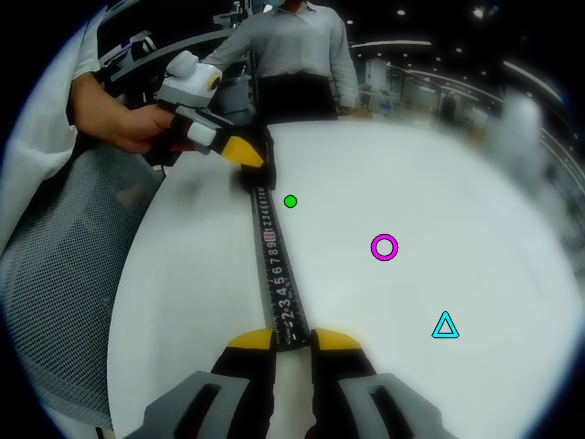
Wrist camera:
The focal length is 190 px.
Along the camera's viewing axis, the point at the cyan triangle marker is 11.2 centimetres out.
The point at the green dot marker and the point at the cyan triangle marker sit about 20.8 centimetres from each other.
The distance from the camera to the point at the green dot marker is 22.6 centimetres.
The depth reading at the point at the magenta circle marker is 17.1 centimetres.
